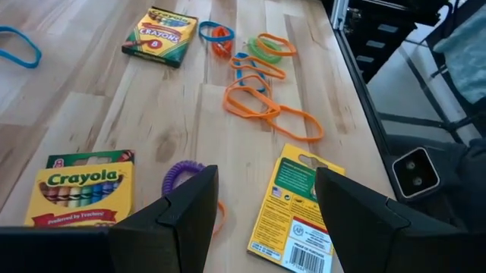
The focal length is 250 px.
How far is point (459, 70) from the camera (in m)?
1.909
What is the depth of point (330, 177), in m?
0.092
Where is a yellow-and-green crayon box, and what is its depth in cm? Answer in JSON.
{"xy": [81, 196], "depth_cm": 19.2}
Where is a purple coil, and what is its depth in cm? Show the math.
Pixel: (187, 166)
Edge pixels: (162, 185), (195, 162)
Size in the image = √((195 − 162)² + (185 − 162)²) = 40 px
Real size ≈ 3.7 cm
Depth = focal length × real size ÷ size in the image = 250 × 3.7 ÷ 40 = 23.1 cm
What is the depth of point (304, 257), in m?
0.201
